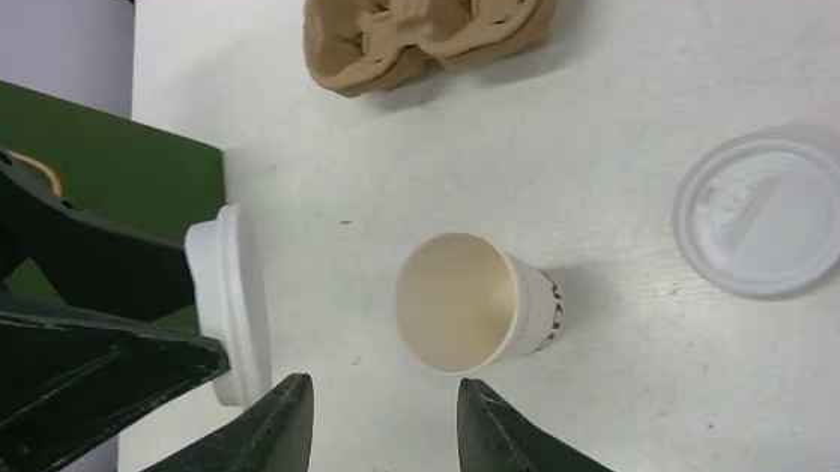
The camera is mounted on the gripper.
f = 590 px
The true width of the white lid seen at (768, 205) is 9.2 cm.
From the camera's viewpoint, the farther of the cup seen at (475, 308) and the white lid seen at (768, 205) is the cup.
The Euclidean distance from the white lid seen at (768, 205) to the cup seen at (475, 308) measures 19.3 cm.
